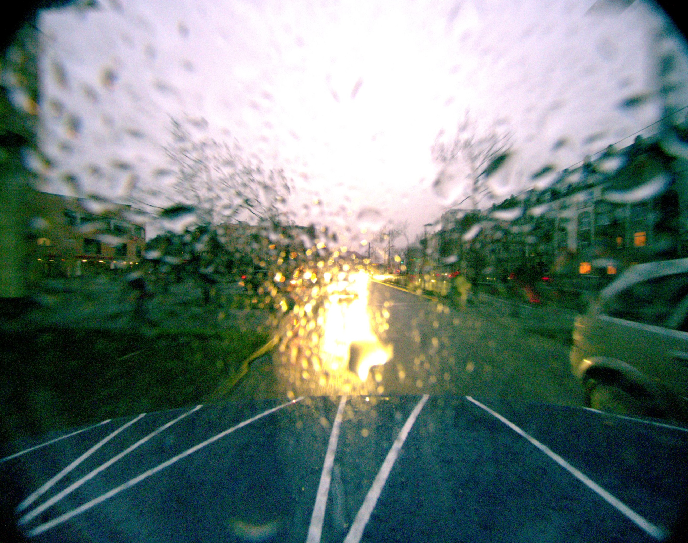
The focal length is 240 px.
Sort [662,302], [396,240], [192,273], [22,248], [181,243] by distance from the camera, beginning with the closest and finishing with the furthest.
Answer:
[662,302] < [22,248] < [181,243] < [192,273] < [396,240]

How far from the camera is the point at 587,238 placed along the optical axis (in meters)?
37.9

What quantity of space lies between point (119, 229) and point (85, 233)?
11.3 metres

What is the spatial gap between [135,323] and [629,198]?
51.6 m

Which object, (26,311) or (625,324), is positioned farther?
(26,311)

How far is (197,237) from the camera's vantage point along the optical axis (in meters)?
27.5

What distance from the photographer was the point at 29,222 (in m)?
9.58

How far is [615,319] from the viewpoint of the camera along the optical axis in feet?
6.48

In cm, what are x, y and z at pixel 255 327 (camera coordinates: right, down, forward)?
(-272, 162, 733)

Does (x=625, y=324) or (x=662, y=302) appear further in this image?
(x=625, y=324)

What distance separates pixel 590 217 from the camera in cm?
3763

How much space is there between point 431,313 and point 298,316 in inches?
202

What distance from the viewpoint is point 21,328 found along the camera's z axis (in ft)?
21.3

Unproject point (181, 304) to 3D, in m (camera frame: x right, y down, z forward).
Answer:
(-7.59, 1.40, 11.17)

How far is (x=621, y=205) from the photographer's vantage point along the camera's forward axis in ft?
107

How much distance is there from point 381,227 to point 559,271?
34.3m

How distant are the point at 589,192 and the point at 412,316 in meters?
47.9

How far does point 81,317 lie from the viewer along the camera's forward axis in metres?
8.09

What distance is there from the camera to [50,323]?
277 inches

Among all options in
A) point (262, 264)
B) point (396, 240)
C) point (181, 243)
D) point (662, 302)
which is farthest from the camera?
point (262, 264)

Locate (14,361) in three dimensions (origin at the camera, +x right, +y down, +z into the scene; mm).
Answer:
(-5647, 1485, 4120)

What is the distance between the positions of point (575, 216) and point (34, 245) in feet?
195
